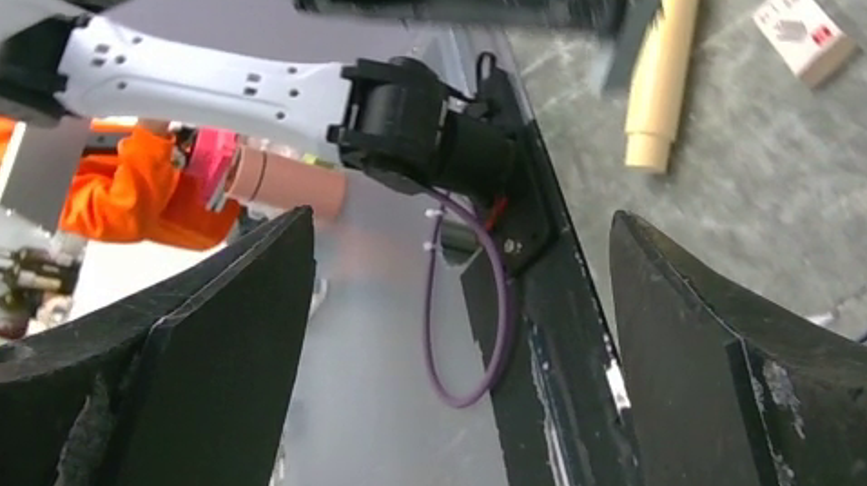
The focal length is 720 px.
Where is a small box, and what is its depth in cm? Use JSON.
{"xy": [808, 38], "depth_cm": 36.1}
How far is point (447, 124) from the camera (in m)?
0.54
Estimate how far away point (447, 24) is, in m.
0.19
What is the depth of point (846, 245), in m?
0.33
